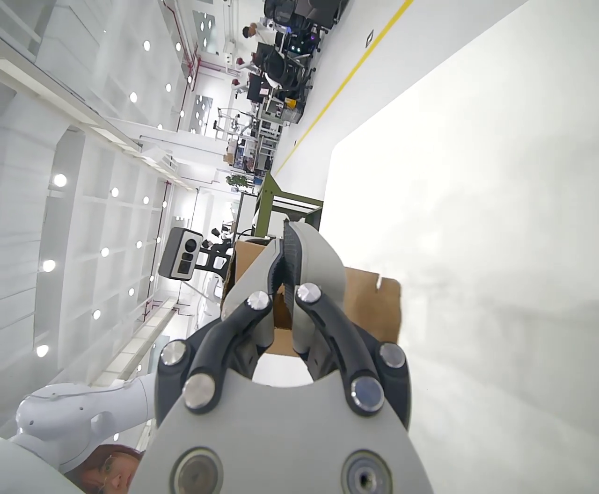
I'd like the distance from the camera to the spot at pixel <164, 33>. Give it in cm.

around 524.4 centimeters

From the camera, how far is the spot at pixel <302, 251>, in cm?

around 10.0 centimeters

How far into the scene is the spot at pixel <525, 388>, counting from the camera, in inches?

around 6.8 inches

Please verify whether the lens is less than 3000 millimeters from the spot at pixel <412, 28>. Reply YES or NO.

YES

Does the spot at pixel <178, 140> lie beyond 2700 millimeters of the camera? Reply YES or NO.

YES

